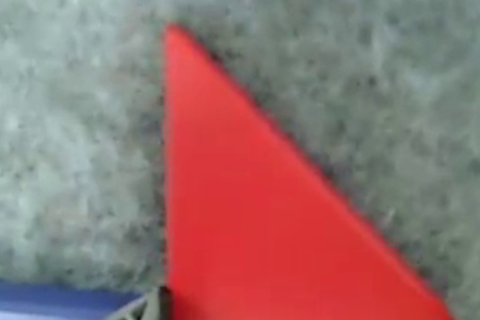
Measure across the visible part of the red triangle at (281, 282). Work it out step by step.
True span ≈ 4.4 cm
Edge pixels: (169, 285), (421, 280)
Apparent span = sqrt((421 - 169)^2 + (285 - 280)^2) = 252 px
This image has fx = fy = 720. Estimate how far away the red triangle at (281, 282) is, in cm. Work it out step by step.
Depth = focal length * true span / apparent span = 720 * 4.4 / 252 = 12.6 cm
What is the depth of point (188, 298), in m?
0.129
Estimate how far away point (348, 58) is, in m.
0.124
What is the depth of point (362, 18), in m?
0.121
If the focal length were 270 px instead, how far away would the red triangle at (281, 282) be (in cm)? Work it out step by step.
Depth = focal length * true span / apparent span = 270 * 4.4 / 252 = 4.7 cm
